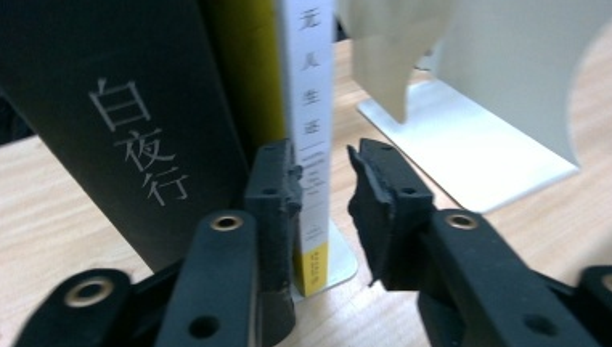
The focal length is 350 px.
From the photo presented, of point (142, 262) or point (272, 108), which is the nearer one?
point (272, 108)

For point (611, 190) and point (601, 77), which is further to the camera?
point (601, 77)

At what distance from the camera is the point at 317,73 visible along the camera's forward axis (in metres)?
0.091

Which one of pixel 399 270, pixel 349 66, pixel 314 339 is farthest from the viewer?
pixel 349 66

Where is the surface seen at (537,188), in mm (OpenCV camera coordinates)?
(142, 9, 214)

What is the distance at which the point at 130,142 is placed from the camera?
0.232 feet

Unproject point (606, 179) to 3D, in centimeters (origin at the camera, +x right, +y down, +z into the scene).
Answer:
(18.6, 0.4, 21.6)

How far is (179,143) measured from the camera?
0.248 ft

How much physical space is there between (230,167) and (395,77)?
0.174 metres

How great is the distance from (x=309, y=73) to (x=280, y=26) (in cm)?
1.4

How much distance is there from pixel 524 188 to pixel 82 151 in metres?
0.229

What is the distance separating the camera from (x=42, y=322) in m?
0.052

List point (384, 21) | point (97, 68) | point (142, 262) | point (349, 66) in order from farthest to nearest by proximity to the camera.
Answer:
point (349, 66) > point (384, 21) > point (142, 262) > point (97, 68)

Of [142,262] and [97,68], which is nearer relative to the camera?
[97,68]

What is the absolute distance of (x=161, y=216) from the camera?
3.37 inches

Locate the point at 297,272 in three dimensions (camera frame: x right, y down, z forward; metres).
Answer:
(-0.004, 0.046, 0.162)

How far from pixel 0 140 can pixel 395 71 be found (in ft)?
4.894

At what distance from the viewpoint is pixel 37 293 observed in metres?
0.186

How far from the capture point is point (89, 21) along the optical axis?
5.6cm

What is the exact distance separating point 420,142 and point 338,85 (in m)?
0.102

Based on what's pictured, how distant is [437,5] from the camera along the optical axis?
175 mm

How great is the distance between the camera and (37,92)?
60 millimetres

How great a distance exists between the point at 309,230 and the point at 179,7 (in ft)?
0.304
